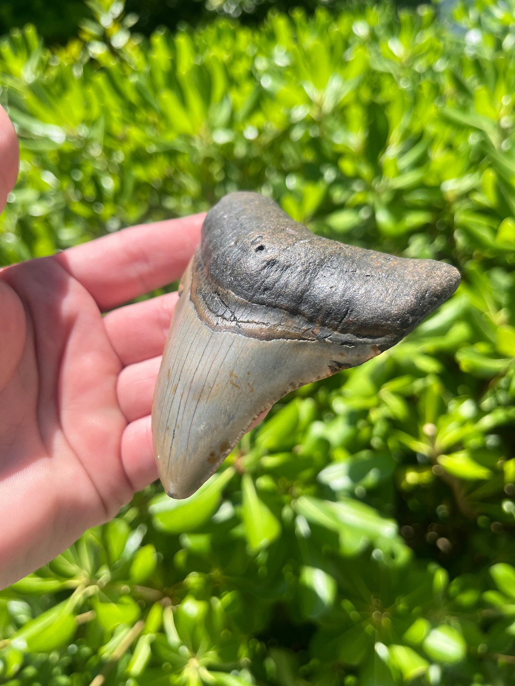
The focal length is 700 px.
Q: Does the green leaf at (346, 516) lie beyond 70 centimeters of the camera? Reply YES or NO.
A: NO.
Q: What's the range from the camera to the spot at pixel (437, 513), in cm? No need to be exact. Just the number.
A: 42
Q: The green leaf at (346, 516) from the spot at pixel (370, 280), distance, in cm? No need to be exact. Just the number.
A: 13
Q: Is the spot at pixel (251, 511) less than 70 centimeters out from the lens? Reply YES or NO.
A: YES.
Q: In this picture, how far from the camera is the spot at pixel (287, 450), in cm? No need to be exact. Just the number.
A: 34
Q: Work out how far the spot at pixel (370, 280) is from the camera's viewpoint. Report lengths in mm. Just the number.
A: 275
